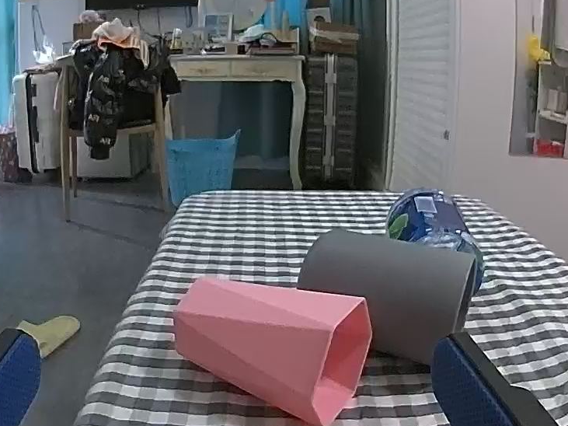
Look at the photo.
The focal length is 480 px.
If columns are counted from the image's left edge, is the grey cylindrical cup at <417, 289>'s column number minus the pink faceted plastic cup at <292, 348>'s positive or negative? positive
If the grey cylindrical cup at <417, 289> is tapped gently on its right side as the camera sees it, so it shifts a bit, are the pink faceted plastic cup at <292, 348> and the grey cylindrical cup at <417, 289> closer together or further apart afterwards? closer together
